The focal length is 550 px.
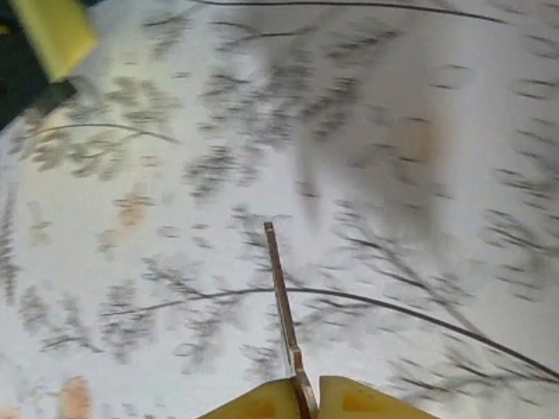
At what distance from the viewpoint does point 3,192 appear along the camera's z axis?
0.233 meters

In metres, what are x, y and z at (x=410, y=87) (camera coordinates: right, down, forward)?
(0.026, -0.024, 0.108)

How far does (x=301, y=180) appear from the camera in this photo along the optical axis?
0.411ft

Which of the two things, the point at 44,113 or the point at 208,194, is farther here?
the point at 44,113

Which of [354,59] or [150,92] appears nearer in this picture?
[354,59]

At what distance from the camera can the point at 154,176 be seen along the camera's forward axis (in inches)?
6.41

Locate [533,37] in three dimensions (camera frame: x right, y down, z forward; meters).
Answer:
(0.044, -0.030, 0.093)

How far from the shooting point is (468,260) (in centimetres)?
9.8

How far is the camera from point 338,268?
11.7 cm

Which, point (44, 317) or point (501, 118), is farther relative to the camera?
point (44, 317)

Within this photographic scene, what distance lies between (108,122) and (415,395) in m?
0.131

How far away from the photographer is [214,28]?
0.488 ft

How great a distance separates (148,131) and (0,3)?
5.1 centimetres

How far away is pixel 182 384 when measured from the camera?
14.9 cm

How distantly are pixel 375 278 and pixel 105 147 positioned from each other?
4.32 inches

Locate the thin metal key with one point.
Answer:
(284, 314)

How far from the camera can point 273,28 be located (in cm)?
13.4

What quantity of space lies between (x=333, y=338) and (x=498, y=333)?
0.117 ft
